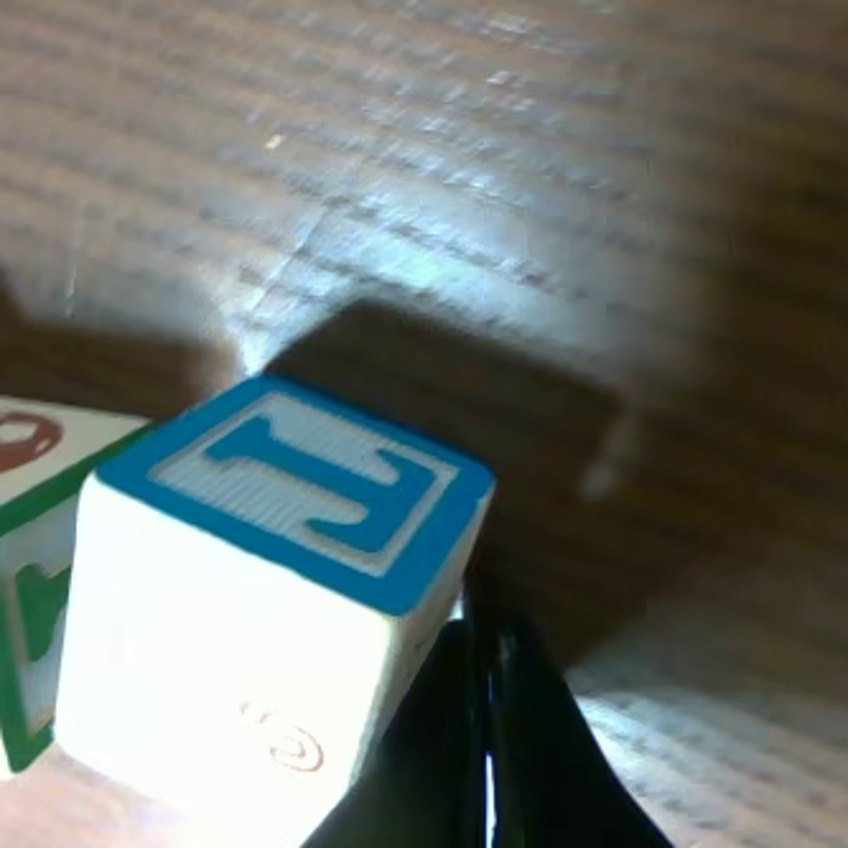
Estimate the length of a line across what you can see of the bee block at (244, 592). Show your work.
Actual span ≈ 4.2 cm
Opposite edges: (139, 788), (343, 409)
Span in pixels = √((343 - 139)² + (788 - 409)²) = 430 px
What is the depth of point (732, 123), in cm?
7.2
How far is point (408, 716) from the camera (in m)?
0.071
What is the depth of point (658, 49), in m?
0.071
